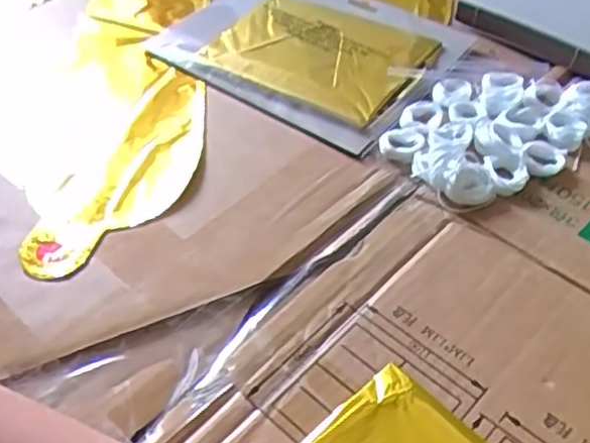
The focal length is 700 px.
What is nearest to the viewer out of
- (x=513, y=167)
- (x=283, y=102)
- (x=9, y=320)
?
(x=9, y=320)

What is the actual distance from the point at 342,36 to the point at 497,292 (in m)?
0.261

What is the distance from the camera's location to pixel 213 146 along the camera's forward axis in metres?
0.462

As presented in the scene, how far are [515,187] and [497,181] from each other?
0.012 m

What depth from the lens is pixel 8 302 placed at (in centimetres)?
36.9

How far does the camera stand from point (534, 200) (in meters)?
0.420

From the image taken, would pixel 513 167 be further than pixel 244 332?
Yes

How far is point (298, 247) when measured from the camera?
1.305ft

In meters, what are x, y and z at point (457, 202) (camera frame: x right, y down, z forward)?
(0.097, -0.011, 0.413)

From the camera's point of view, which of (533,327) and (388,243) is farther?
(388,243)

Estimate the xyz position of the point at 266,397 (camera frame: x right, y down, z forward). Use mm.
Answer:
(-13, 84, 332)

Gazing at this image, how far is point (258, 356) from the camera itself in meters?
0.346

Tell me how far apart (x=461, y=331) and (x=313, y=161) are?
0.150 metres

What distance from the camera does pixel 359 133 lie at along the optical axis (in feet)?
1.521

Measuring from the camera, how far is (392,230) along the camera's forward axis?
0.405 m

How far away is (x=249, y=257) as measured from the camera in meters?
0.388

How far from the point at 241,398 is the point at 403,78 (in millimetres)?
273

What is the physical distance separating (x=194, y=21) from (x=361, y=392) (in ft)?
1.197

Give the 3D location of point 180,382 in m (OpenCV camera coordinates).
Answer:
(-0.056, 0.078, 0.339)

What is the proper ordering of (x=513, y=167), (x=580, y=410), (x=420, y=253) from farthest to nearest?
1. (x=513, y=167)
2. (x=420, y=253)
3. (x=580, y=410)

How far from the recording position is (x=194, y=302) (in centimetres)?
36.7

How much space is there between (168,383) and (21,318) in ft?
0.288

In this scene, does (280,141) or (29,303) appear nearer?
(29,303)
